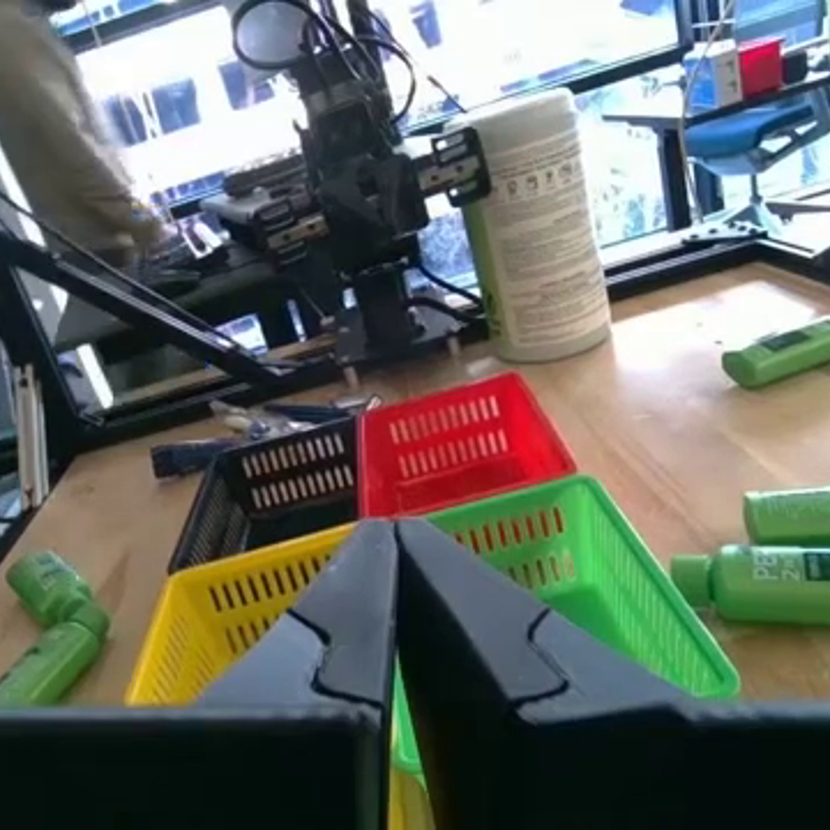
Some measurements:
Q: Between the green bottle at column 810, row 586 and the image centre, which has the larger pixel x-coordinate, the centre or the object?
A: the object
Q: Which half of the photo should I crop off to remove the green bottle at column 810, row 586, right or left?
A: right
